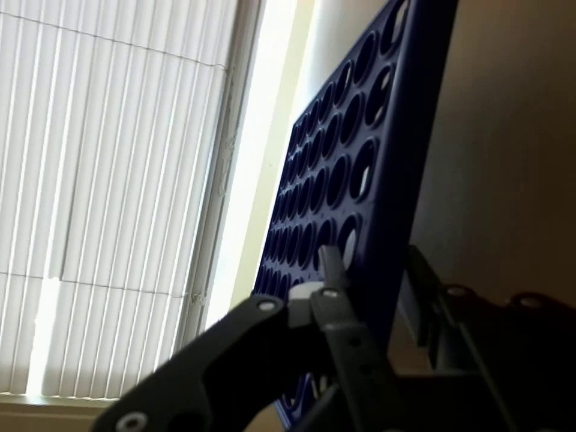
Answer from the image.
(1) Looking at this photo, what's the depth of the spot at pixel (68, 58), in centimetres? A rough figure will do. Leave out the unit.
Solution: 57
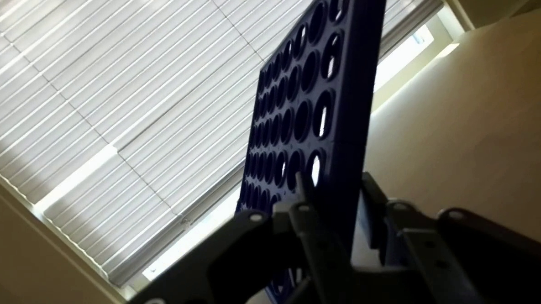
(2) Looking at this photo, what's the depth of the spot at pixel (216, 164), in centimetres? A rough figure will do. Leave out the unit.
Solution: 69
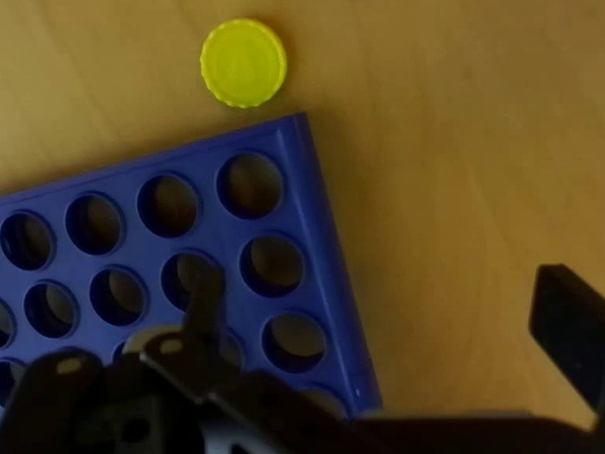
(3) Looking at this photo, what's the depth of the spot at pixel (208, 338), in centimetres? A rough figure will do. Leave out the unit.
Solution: 12
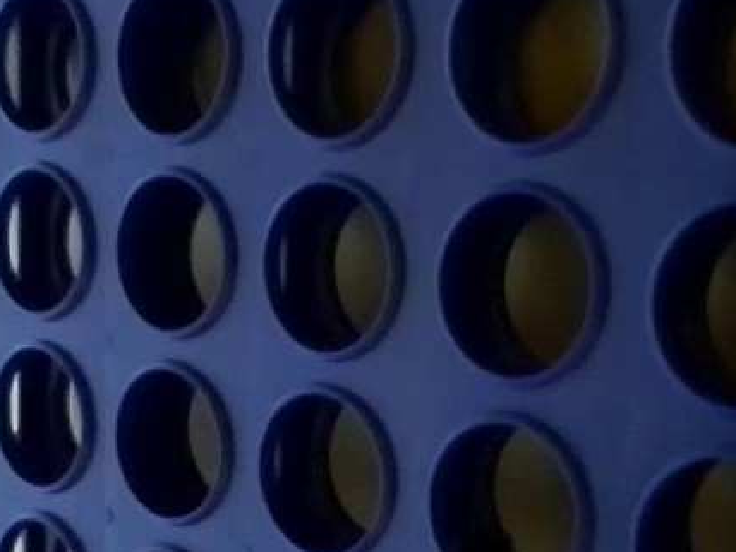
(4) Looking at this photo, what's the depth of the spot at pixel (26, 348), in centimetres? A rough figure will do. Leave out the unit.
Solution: 22
